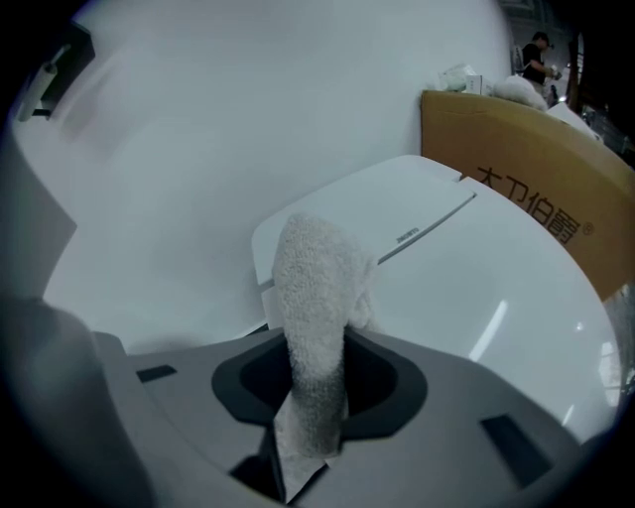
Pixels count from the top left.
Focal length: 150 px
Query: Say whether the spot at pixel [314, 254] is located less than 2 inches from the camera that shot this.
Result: no
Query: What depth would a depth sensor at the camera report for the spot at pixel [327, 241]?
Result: 4 inches from the camera.
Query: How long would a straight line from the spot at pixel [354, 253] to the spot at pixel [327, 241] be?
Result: Estimated: 1 inch.
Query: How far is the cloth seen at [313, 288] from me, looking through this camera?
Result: Estimated at 4 inches.
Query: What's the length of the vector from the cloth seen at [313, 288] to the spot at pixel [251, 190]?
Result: About 13 inches.
